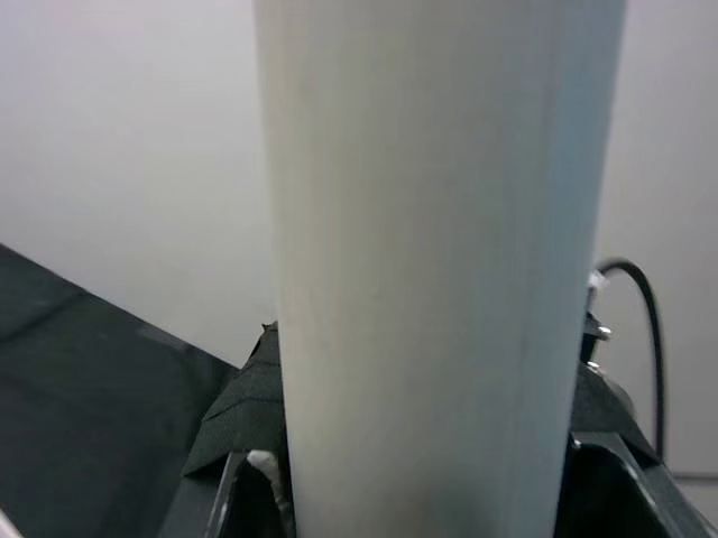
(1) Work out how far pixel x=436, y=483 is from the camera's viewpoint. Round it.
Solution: 2 in
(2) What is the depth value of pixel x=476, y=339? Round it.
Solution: 2 in
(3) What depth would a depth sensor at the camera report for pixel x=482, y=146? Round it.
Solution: 2 in
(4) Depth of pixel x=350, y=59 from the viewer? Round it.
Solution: 2 in
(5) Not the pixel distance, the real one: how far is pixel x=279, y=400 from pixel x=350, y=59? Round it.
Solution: 2 in
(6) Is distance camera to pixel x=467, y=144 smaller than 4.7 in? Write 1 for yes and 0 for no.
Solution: 1
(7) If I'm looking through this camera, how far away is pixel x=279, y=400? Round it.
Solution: 3 in
